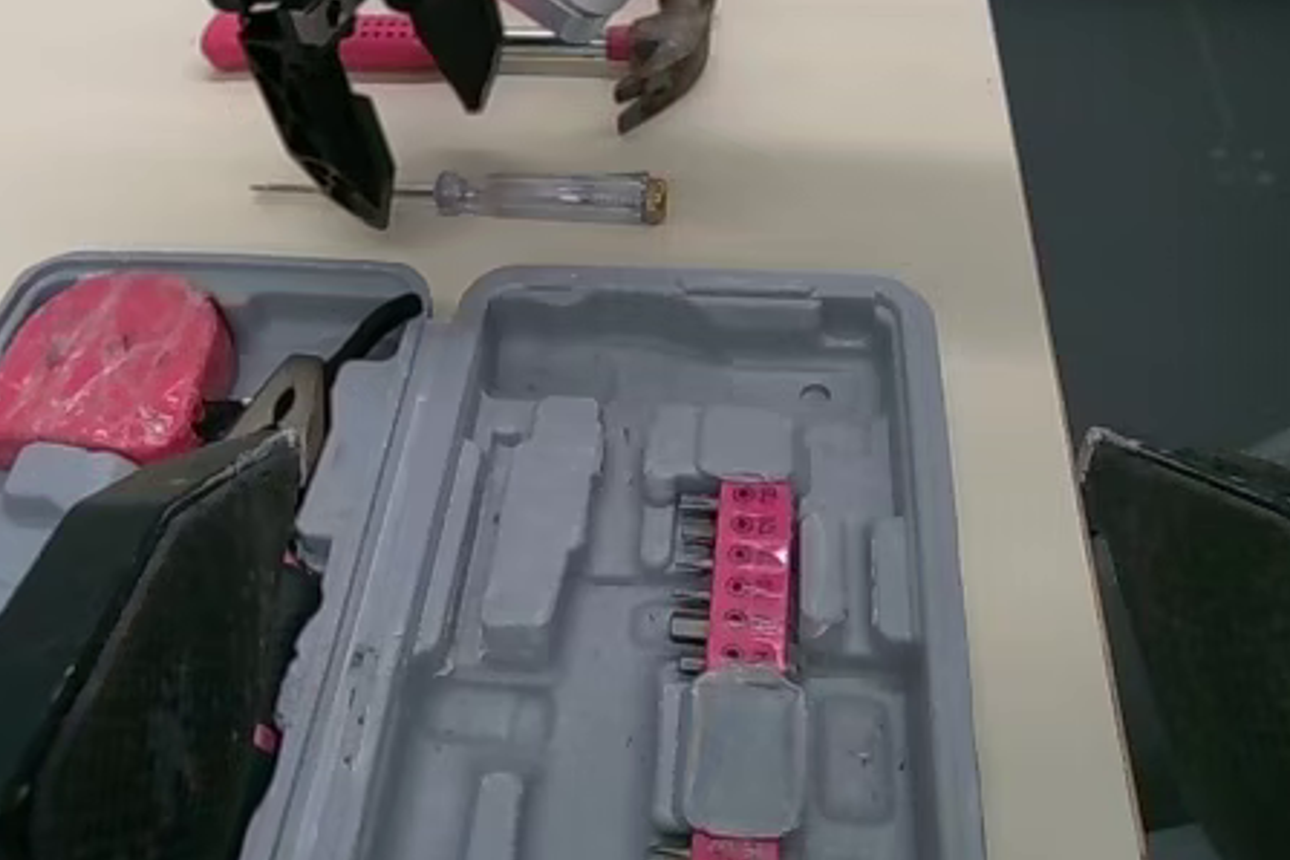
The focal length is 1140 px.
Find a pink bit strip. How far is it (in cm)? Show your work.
Pixel: (751, 581)
Edge pixels: (715, 574), (790, 578)
Size in the image = √((790 - 715)² + (578 - 574)²) = 75 px
Physical size ≈ 1.5 cm
Depth = focal length × physical size / size in the image = 1140 × 1.5 / 75 = 22.8 cm
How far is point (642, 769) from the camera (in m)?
0.221
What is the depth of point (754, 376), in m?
0.282
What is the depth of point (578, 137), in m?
0.357
